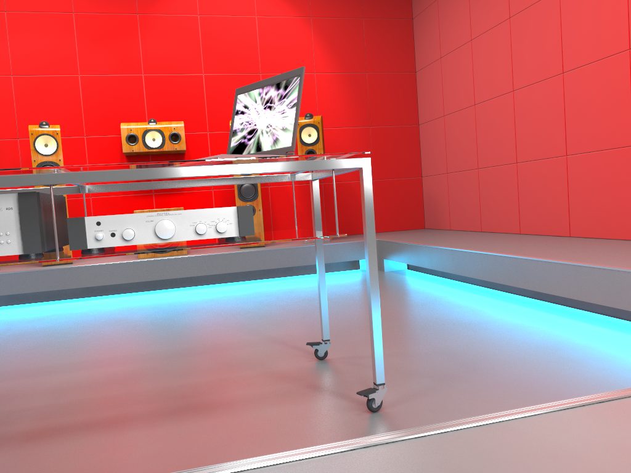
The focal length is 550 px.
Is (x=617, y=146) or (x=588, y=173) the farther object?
(x=588, y=173)

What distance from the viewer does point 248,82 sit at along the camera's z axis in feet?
15.8

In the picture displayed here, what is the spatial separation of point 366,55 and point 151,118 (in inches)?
80.2

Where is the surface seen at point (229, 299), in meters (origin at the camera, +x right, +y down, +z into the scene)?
(-0.54, 0.40, 3.46)

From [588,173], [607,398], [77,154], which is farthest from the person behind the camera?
[77,154]

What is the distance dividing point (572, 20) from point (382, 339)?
7.60 feet

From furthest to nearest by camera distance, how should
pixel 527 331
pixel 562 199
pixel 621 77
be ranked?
pixel 562 199, pixel 621 77, pixel 527 331

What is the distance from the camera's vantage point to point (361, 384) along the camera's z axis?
1690 millimetres

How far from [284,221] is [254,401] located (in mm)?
3405

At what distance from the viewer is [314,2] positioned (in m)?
4.94

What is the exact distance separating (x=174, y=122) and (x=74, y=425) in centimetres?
334

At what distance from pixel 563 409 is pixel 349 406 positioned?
815mm

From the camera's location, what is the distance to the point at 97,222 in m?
1.30

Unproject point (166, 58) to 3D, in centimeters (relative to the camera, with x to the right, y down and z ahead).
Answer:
(-126, -151, 464)

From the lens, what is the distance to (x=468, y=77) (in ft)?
14.3

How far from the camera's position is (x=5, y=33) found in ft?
14.2

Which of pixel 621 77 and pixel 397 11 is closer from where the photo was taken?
pixel 621 77

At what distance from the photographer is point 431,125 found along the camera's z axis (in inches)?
197

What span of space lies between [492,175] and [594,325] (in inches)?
83.6

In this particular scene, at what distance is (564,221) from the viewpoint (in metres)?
3.41

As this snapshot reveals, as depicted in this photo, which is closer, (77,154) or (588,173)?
(588,173)

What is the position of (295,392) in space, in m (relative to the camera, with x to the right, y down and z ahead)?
(-0.06, 0.47, 1.66)

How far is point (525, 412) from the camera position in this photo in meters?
0.76
